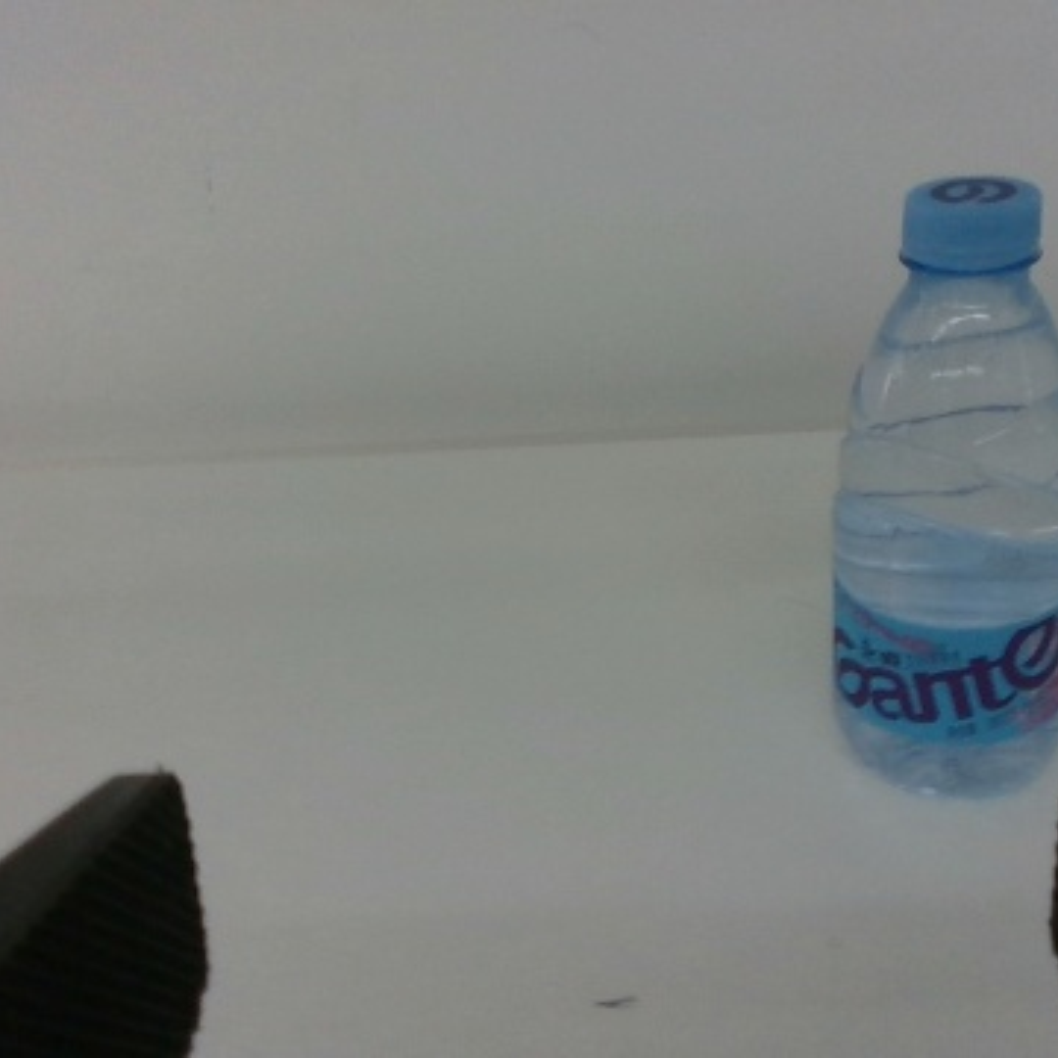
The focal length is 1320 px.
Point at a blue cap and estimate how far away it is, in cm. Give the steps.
Pixel: (971, 216)
Edge pixels: (903, 224), (1038, 224)
Span in the image = 1038 − 903 = 135 px
Physical span ≈ 3.0 cm
Distance from the camera = focal length × physical span / span in the image = 1320 × 3.0 / 135 = 29.3 cm
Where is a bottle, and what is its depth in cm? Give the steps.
Pixel: (965, 442)
Edge pixels: (961, 177), (961, 794)
Span in the image = 794 − 177 = 617 px
Physical span ≈ 16.1 cm
Distance from the camera = focal length × physical span / span in the image = 1320 × 16.1 / 617 = 34.4 cm
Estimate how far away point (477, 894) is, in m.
0.365
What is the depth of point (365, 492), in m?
0.585
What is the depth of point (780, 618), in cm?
47.5
